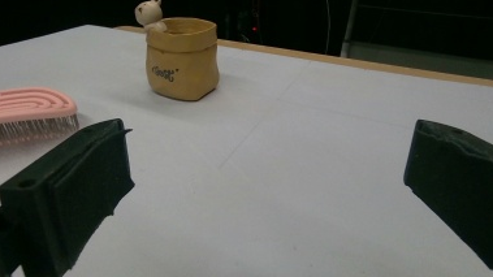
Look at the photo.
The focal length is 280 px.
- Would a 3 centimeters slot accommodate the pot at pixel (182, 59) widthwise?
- No
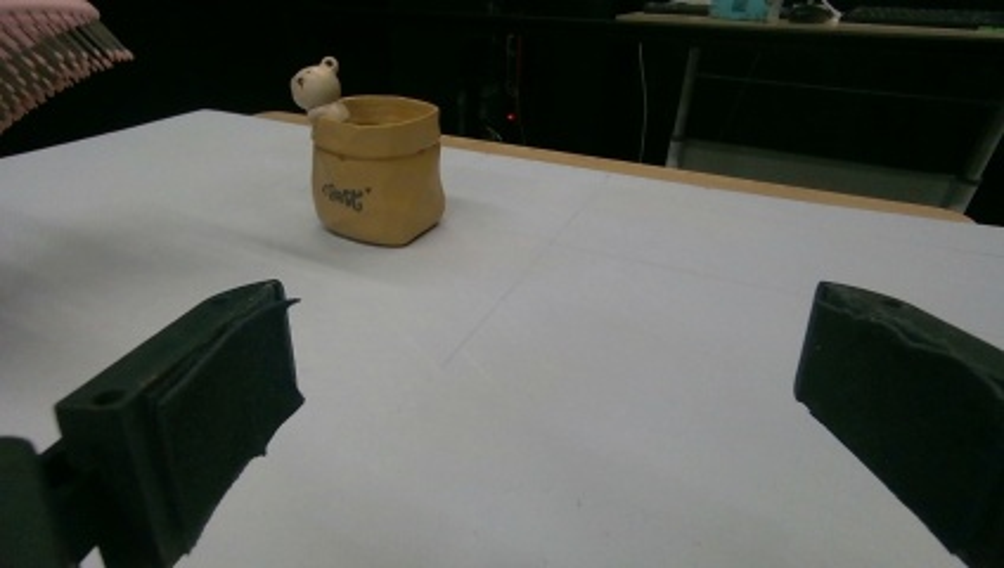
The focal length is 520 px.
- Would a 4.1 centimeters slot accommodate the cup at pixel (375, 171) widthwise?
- No
